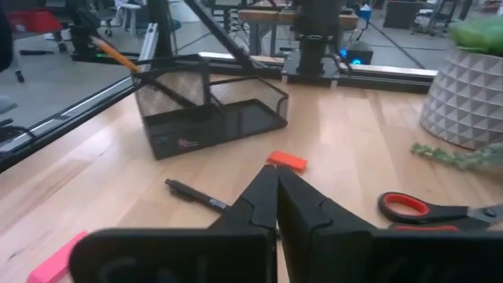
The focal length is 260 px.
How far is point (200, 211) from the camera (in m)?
0.260
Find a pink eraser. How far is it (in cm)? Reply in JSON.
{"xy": [51, 270], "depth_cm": 19.8}
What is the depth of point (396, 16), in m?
4.201
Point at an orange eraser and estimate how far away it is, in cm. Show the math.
Position in the image: (280, 158)
Edges: (270, 155), (306, 166)
Apparent size = sqrt((306 - 270)^2 + (166 - 155)^2) = 38 px
Real size ≈ 4.8 cm
Distance from the camera = focal length * real size / apparent size = 260 * 4.8 / 38 = 32.8 cm
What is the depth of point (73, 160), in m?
0.327
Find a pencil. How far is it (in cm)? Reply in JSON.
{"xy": [134, 69], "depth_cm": 33.0}
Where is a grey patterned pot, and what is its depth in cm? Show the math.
Position in the image: (461, 112)
Edges: (461, 50), (461, 145)
Apparent size = 145 - 50 = 95 px
Real size ≈ 13.1 cm
Distance from the camera = focal length * real size / apparent size = 260 * 13.1 / 95 = 35.9 cm
